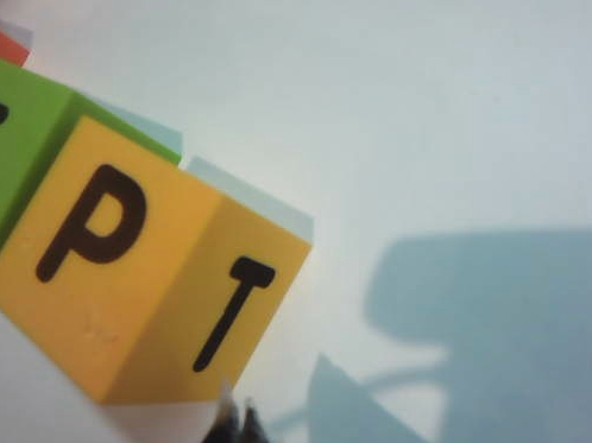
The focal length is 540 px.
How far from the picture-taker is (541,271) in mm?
130

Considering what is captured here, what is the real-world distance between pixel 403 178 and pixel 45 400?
5.37 inches

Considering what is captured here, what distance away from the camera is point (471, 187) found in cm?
14.2

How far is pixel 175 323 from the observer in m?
0.119

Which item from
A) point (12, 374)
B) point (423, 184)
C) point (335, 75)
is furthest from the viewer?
point (12, 374)

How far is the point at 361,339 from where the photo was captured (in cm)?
14.3

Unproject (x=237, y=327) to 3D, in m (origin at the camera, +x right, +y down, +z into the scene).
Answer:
(-0.015, 0.028, 0.142)

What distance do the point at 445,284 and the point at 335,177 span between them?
0.144 ft

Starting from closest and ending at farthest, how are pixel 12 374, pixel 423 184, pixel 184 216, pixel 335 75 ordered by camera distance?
pixel 184 216
pixel 423 184
pixel 335 75
pixel 12 374

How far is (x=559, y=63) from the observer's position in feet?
0.462

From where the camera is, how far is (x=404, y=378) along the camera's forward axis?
0.136 meters

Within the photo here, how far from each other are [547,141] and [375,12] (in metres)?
0.067

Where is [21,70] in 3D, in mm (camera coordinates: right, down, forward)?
(-77, -42, 150)

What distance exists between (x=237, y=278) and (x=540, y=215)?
76mm

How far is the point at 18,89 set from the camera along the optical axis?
0.486ft

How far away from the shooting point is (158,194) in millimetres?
118

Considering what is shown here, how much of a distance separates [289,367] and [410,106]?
0.266 feet

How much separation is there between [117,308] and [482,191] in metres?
0.093

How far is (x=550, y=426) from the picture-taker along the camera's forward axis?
0.122 metres

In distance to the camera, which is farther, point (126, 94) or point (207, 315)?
point (126, 94)

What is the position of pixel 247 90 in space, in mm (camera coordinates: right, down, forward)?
(-16, -44, 180)

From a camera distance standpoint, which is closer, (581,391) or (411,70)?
(581,391)

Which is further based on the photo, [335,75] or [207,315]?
[335,75]
